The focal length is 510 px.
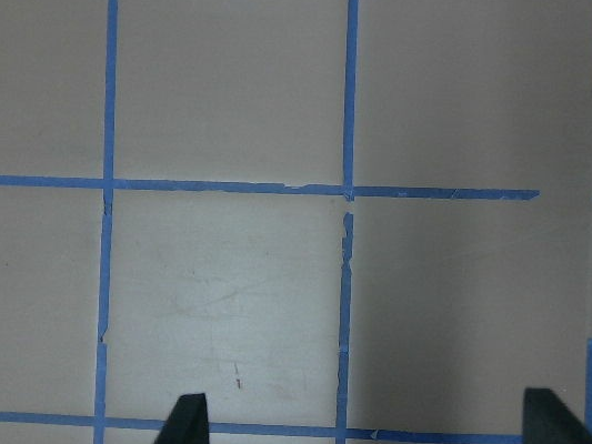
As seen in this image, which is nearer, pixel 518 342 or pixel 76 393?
pixel 518 342

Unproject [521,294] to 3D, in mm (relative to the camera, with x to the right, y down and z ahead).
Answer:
(220, 71, 492)

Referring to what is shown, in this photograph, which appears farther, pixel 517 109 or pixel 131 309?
pixel 131 309

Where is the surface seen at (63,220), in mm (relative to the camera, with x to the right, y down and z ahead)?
(-233, -2, 530)

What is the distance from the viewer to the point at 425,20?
0.499 metres

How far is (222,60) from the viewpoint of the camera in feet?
1.692

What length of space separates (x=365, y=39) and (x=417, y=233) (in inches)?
7.80

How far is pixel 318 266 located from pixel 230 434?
0.188 meters

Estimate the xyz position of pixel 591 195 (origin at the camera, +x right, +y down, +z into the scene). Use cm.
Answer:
(28.7, -2.5, 48.6)

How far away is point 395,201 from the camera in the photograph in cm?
50.2

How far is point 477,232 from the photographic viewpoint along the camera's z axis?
0.496 meters

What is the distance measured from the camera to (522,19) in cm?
49.1

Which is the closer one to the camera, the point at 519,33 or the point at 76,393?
the point at 519,33

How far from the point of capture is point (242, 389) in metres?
0.516

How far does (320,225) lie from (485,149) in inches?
7.03

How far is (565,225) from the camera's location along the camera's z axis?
0.488 metres

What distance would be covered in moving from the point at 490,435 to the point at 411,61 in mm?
374

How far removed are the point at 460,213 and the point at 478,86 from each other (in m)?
0.126

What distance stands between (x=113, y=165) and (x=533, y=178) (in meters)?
0.415

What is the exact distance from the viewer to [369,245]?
0.504m

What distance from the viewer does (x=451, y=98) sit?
19.57 inches
